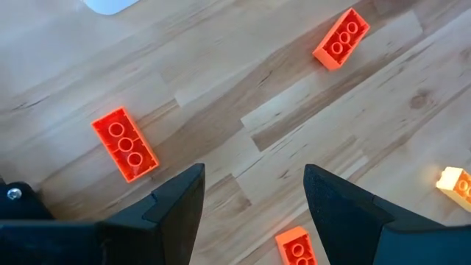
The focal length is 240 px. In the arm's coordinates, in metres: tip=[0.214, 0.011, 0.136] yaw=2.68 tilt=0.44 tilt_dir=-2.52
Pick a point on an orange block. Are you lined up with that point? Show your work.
Orange block: pixel (333, 51)
Spot straight below the gripper: (216, 157)
Offset right in the image: about 0.127 m
Offset up in the image: about 0.118 m
Image right, in the arm's axes = (cos(yaw), sin(yaw)) = (cos(2.68), sin(2.68)) = (-0.895, 0.445)
Image up, in the arm's axes = (-sin(yaw), cos(yaw)) = (-0.445, -0.895)
Move = offset right * image right + offset up * image up = 0.127 * (-0.895, 0.445) + 0.118 * (-0.445, -0.895) = (-0.166, -0.049) m
Goal = tip + move = (0.214, 0.011) + (-0.166, -0.049) = (0.048, -0.038) m
Distance to move = sqrt((-0.166)^2 + (-0.049)^2) = 0.173 m
Lined up (within 0.02 m)? 0.173 >= 0.02, so no
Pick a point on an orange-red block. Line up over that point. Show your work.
Orange-red block: pixel (129, 150)
Spot straight below the gripper: (216, 157)
Offset right in the image: about -0.085 m
Offset up in the image: about 0.008 m
Image right, in the arm's axes = (cos(yaw), sin(yaw)) = (cos(2.68), sin(2.68)) = (-0.895, 0.445)
Image up, in the arm's axes = (-sin(yaw), cos(yaw)) = (-0.445, -0.895)
Move = offset right * image right + offset up * image up = -0.085 * (-0.895, 0.445) + 0.008 * (-0.445, -0.895) = (0.073, -0.045) m
Goal = tip + move = (0.214, 0.011) + (0.073, -0.045) = (0.287, -0.034) m
Distance to move = sqrt(0.073^2 + (-0.045)^2) = 0.086 m
Lined up already (within 0.02 m)? 0.086 >= 0.02, so no
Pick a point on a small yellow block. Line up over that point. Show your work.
Small yellow block: pixel (453, 184)
Spot straight below the gripper: (216, 157)
Offset right in the image: about 0.298 m
Offset up in the image: about -0.038 m
Image right, in the arm's axes = (cos(yaw), sin(yaw)) = (cos(2.68), sin(2.68)) = (-0.895, 0.445)
Image up, in the arm's axes = (-sin(yaw), cos(yaw)) = (-0.445, -0.895)
Move = offset right * image right + offset up * image up = 0.298 * (-0.895, 0.445) + (-0.038) * (-0.445, -0.895) = (-0.250, 0.167) m
Goal = tip + move = (0.214, 0.011) + (-0.250, 0.167) = (-0.036, 0.178) m
Distance to move = sqrt((-0.250)^2 + 0.167^2) = 0.301 m
Lined up already (within 0.02 m)? 0.301 >= 0.02, so no
